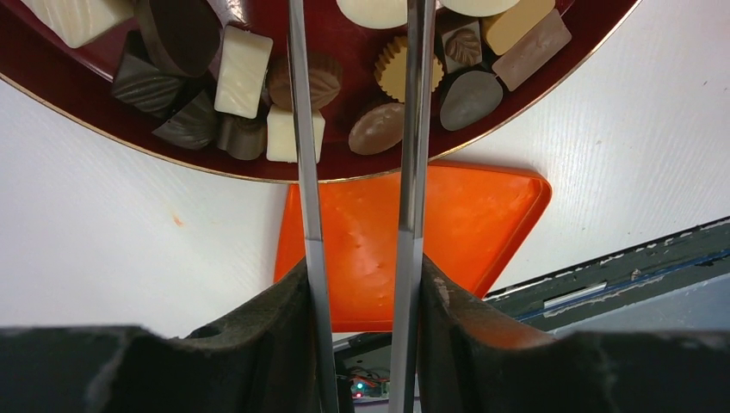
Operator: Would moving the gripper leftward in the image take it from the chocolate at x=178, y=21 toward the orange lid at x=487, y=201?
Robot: No.
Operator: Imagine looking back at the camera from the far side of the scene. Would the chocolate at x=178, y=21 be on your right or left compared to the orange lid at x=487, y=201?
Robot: Right.
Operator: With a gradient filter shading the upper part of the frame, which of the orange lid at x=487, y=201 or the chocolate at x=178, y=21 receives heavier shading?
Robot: The chocolate.
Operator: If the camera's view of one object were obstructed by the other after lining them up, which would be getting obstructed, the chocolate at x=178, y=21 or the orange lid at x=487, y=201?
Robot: The orange lid.
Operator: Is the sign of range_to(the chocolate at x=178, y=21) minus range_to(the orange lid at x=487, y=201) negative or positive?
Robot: Negative.
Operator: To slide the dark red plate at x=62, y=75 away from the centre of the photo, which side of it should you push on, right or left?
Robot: Right.
